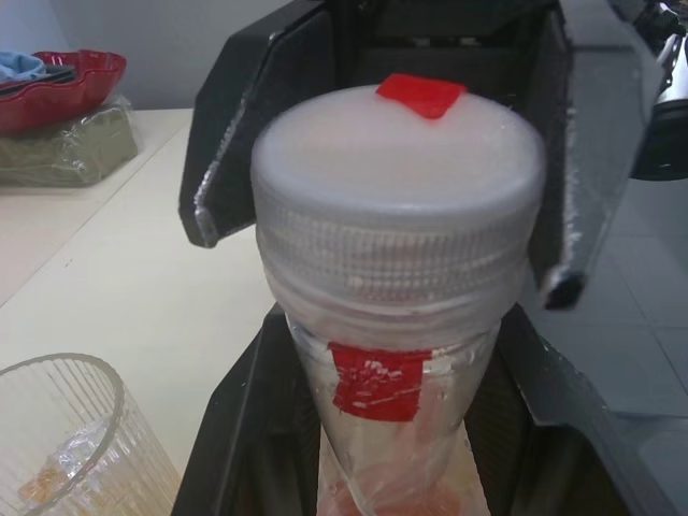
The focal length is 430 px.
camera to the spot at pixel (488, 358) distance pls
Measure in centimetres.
about 6.1 centimetres
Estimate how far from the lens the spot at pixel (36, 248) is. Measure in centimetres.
about 38.4 centimetres
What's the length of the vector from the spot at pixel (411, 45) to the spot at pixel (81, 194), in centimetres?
about 48.5 centimetres
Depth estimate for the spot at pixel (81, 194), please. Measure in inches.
about 18.2 inches
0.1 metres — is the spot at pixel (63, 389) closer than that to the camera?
no
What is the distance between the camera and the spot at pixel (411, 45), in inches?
about 3.2 inches
